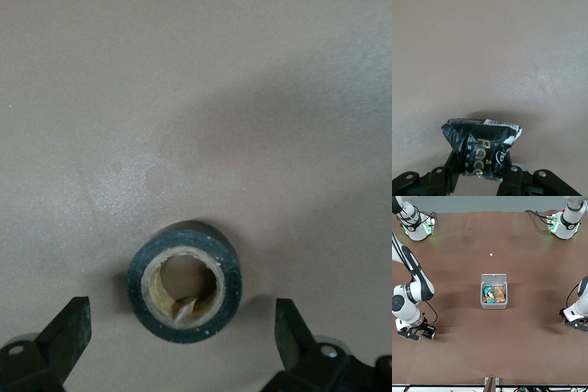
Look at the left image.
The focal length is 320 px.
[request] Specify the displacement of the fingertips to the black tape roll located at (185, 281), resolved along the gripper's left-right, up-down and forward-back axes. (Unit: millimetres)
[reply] 2 mm right; 23 mm up; 7 mm back
